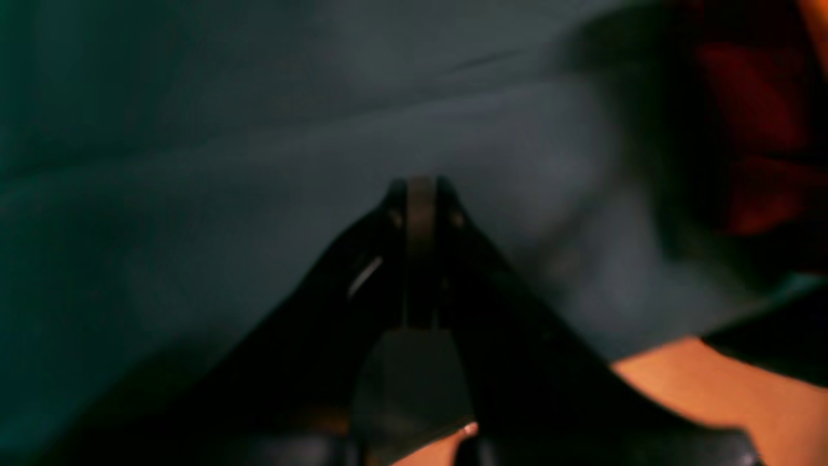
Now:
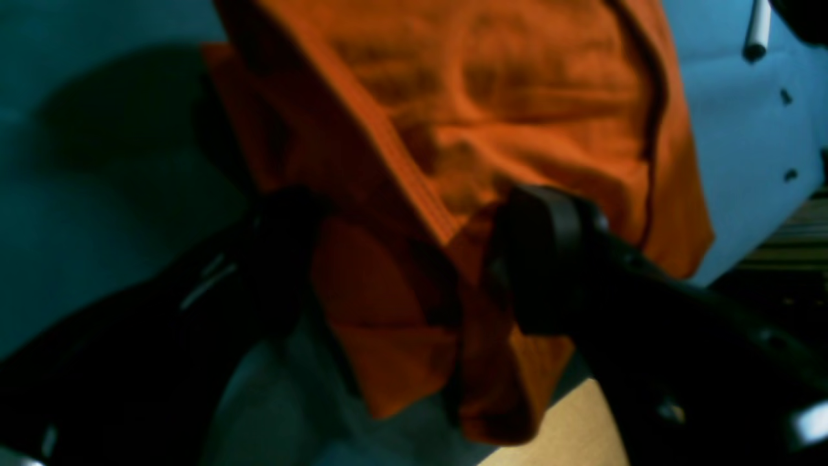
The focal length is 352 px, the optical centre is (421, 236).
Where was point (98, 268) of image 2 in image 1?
[605, 136]
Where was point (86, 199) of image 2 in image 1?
[603, 99]
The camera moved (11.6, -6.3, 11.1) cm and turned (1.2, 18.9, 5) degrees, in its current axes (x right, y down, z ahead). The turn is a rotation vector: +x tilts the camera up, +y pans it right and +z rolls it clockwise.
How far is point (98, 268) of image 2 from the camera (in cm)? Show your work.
In image 1: (605, 136)
Lens distortion: small
Without the rotation = (605, 136) rotated by (-1.2, -18.9, -5) degrees = (467, 144)
Disparity in x = 467 − 98 = 369 px
Pixels from centre = 467 − 421 = 46 px
Depth = (focal length × move right − pixels from centre × move ahead) ÷ disparity = (352 × 11.6 − 46 × 11.1) ÷ 369 = (4083.2 − 510.6) ÷ 369 = 3572.6 ÷ 369 = 9.7 cm
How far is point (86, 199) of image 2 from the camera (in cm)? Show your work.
In image 1: (603, 99)
Lens distortion: small
Without the rotation = (603, 99) rotated by (-1.2, -18.9, -5) degrees = (462, 111)
Disparity in x = 462 − 86 = 376 px
Pixels from centre = 462 − 421 = 41 px
Depth = (focal length × move right − pixels from centre × move ahead) ÷ disparity = (352 × 11.6 − 41 × 11.1) ÷ 376 = (4083.2 − 455.1) ÷ 376 = 3628.1 ÷ 376 = 9.6 cm
